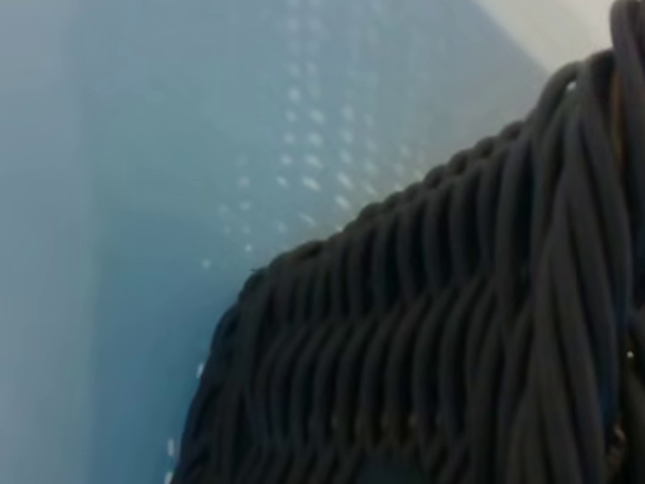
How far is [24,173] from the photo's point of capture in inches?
6.79

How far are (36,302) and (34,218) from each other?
17 millimetres

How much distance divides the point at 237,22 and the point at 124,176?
0.158 feet

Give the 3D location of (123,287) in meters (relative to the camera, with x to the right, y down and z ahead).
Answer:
(-0.044, 0.010, 0.189)

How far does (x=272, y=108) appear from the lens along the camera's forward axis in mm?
214

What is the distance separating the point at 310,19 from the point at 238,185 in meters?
0.048

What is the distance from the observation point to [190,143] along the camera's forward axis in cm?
19.9

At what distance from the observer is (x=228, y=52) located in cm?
20.5

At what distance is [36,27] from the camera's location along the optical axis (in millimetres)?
172

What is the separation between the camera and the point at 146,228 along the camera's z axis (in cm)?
19.2

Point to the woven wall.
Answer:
(458, 347)

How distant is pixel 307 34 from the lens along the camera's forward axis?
221 millimetres

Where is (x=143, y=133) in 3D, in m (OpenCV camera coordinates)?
(-0.040, -0.024, 0.191)

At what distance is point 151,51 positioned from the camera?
0.191 metres

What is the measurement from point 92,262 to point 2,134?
33 mm
